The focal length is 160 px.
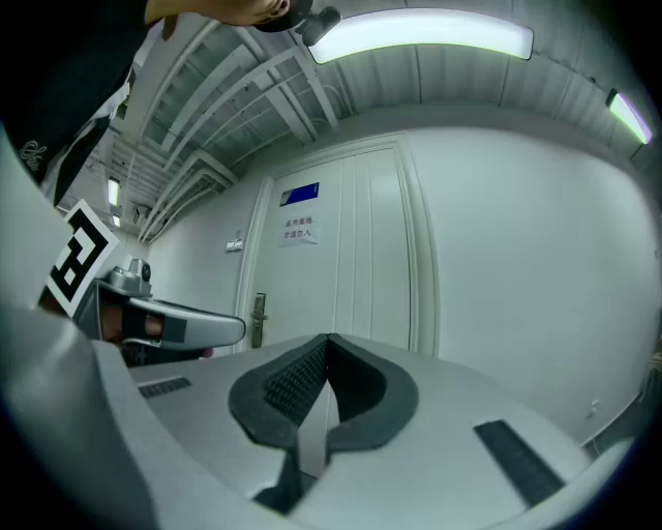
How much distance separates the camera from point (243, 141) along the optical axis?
1238 millimetres

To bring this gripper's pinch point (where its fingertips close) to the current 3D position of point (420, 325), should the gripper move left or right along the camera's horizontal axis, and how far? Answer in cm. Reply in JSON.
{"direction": "right", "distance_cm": 33.7}

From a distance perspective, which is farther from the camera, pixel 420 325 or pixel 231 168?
pixel 231 168

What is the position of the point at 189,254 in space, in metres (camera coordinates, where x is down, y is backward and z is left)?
(-0.084, -1.512, 1.719)

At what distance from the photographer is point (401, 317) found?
1.817ft

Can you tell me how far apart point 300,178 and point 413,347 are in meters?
1.15

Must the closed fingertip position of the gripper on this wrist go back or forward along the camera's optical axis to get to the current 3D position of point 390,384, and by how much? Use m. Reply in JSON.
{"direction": "back", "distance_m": 0.057}

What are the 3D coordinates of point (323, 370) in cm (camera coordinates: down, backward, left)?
(7.5, -9.4, 0.6)

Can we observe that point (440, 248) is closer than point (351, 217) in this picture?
Yes

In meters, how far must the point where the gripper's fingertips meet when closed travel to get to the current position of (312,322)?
0.64

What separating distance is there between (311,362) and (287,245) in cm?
84.5

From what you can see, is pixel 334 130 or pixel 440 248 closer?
pixel 440 248

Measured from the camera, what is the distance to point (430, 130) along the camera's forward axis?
27.36 inches

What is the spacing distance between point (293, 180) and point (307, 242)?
0.54 metres

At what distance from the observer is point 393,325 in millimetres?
557

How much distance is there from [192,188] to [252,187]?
4.495 ft

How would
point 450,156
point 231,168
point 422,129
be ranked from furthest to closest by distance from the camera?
point 231,168, point 422,129, point 450,156

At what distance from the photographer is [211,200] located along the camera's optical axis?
1630 millimetres

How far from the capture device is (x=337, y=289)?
0.69m

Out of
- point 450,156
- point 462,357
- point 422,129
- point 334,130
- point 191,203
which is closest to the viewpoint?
point 462,357

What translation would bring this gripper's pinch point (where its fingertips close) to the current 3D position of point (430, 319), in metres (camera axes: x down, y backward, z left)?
(0.159, -0.388, -0.368)

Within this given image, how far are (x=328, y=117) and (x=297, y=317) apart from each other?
1261 mm

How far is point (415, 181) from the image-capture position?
2.147 ft

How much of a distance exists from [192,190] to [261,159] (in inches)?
51.75

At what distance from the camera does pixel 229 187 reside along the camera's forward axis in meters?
1.48

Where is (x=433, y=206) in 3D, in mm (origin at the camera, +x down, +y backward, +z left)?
(-239, -594, -448)

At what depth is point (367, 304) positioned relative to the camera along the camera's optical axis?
2.035 feet
